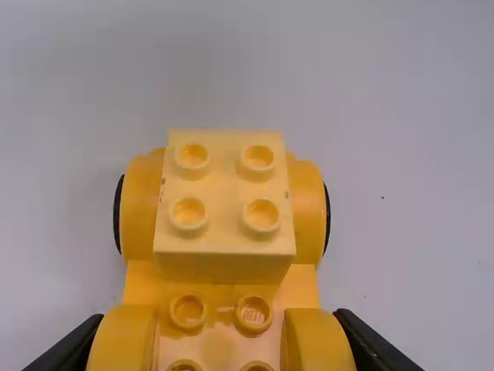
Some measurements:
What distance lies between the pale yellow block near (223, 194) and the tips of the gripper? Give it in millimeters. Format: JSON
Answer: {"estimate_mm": 39}
